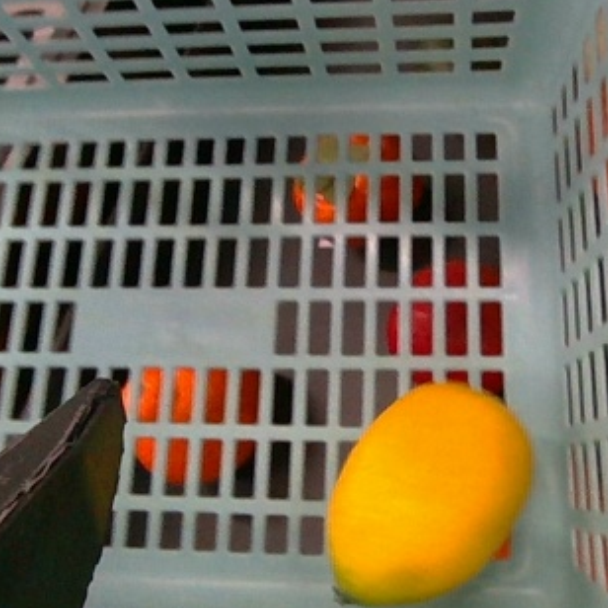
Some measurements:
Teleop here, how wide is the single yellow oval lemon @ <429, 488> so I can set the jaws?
Around 2.5 inches.
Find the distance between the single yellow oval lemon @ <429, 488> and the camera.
Around 10.4 inches.
